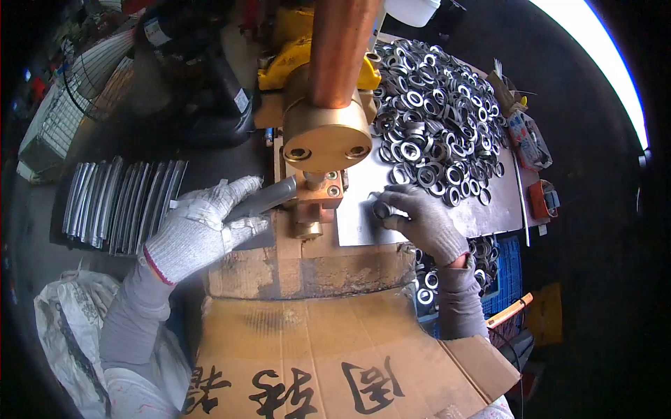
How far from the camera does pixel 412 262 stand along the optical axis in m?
0.444

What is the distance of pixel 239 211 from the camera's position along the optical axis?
27.1 cm

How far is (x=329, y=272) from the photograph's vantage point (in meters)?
0.420

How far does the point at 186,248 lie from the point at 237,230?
70 mm

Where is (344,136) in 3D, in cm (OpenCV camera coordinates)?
(1.0, -3.8, 11.3)

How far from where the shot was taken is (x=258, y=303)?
37.7cm

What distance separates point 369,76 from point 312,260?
35.4cm

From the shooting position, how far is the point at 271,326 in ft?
1.038

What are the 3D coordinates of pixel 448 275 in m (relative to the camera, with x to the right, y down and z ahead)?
(0.208, 0.119, 0.308)

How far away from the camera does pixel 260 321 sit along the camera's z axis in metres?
0.325

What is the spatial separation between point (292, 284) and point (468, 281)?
333 millimetres

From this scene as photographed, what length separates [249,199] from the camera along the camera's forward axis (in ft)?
0.933

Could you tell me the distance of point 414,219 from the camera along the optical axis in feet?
1.115

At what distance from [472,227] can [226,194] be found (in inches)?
23.67

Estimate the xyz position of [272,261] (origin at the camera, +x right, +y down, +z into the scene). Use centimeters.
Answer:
(-10.5, 10.7, 40.3)

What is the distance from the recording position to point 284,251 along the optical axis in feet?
1.350
